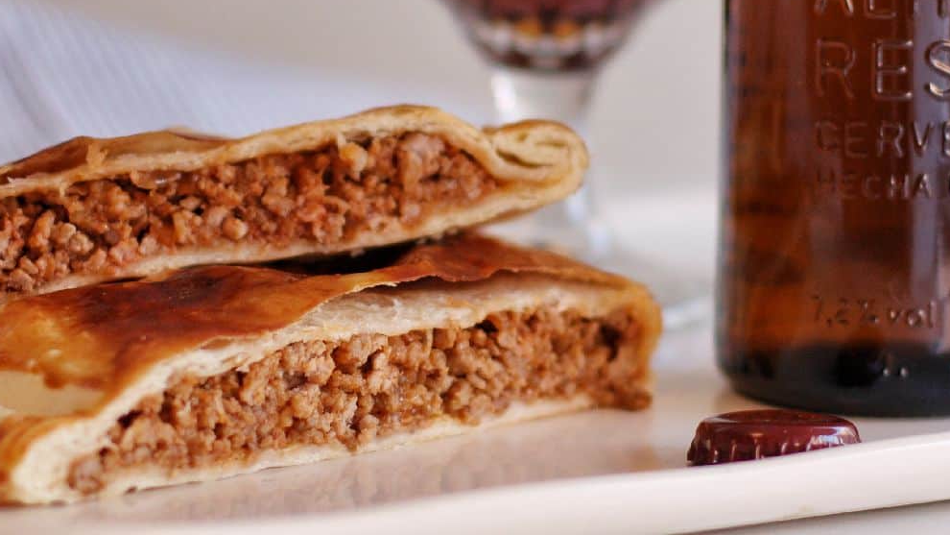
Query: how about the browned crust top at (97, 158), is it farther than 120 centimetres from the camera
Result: Nope.
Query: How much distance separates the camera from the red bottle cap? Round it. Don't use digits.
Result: Fifty-four centimetres.
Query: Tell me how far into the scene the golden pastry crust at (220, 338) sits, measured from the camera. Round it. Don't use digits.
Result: Fifty-three centimetres.
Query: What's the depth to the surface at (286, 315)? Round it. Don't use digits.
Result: Fifty-four centimetres.
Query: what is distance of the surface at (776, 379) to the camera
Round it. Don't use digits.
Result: Sixty centimetres.
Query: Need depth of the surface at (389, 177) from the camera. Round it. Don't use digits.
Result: Fifty-eight centimetres.
